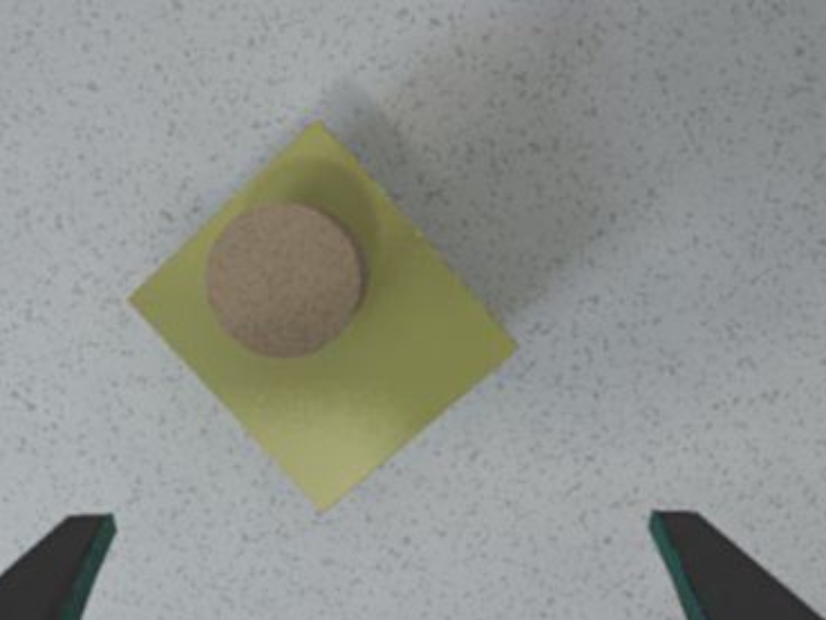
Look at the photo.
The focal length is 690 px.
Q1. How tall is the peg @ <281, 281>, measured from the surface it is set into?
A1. 0.024 m

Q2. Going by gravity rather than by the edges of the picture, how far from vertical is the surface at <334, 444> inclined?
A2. 90 degrees

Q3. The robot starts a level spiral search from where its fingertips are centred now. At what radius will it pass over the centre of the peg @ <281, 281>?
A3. 0.045 m

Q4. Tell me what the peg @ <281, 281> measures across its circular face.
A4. 0.032 m

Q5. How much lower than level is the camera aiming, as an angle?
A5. 83 degrees

